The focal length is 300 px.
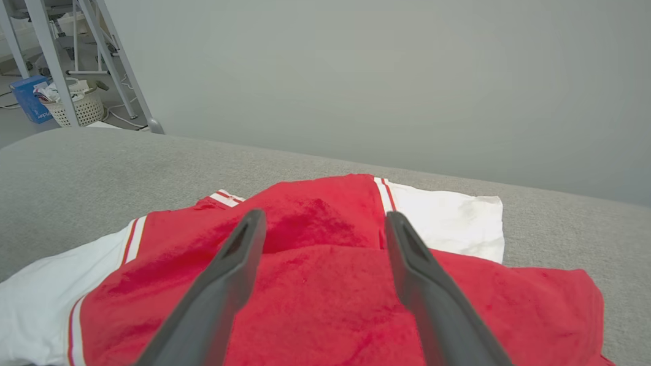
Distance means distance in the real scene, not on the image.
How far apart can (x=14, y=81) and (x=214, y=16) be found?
100.75 inches

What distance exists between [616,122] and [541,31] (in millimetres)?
181

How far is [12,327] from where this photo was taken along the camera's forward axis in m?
0.208

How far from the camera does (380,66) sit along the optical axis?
517mm

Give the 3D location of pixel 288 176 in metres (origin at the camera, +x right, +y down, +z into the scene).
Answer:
(-0.047, -0.008, 0.379)

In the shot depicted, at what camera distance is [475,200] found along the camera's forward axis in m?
0.327

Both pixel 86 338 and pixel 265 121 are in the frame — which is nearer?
pixel 86 338

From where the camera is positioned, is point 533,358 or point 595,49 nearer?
point 533,358

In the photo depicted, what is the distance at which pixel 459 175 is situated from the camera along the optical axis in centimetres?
57.8

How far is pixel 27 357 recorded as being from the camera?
0.635 ft

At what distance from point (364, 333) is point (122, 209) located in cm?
29.1

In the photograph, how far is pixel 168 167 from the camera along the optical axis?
39.3cm

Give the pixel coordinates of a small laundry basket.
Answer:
(80, 106)

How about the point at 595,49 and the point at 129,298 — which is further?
the point at 595,49

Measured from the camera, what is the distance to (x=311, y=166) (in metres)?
0.404

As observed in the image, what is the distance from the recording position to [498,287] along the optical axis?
20.7 cm

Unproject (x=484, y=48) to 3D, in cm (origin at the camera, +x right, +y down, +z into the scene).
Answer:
(23.2, -19.7, 45.1)

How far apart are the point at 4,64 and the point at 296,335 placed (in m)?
3.362
